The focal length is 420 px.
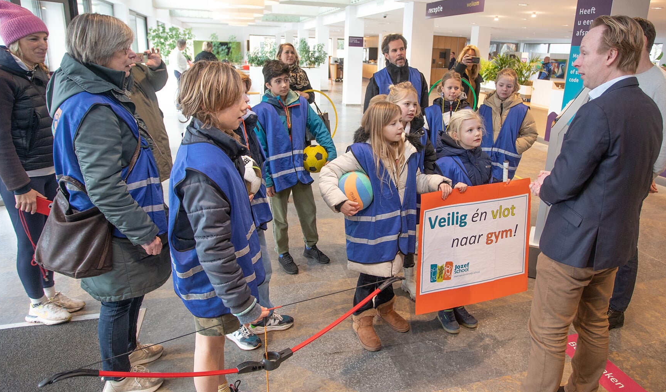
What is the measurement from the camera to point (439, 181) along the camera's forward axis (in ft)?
7.71

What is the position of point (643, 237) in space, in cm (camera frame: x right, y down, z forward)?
(308, 41, 418)

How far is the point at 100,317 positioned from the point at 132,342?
0.22m

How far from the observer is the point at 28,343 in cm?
245

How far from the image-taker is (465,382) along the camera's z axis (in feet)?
7.23

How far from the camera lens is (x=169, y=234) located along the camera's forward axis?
1555 millimetres

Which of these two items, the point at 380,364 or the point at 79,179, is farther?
the point at 380,364

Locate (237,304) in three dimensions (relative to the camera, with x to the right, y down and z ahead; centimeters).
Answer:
(-34, 38, 146)

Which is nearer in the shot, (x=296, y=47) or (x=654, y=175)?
(x=654, y=175)

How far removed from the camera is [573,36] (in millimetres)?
5427

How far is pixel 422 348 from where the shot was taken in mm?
2473

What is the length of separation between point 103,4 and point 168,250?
12.3m

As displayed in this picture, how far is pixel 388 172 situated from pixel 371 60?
106 feet

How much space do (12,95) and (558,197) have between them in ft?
9.10

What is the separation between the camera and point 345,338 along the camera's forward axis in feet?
8.40

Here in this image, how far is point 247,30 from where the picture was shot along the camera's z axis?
32236 mm

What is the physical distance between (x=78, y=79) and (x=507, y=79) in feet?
9.94

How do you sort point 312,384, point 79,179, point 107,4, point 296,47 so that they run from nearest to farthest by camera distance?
point 79,179 → point 312,384 → point 107,4 → point 296,47

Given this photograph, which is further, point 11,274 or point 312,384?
point 11,274

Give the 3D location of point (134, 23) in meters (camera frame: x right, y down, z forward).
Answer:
(-6.94, -6.05, 14.39)

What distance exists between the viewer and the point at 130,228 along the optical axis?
5.52ft

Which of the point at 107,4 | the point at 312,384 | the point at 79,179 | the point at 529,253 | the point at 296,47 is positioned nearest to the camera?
the point at 79,179

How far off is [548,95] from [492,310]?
1436 cm
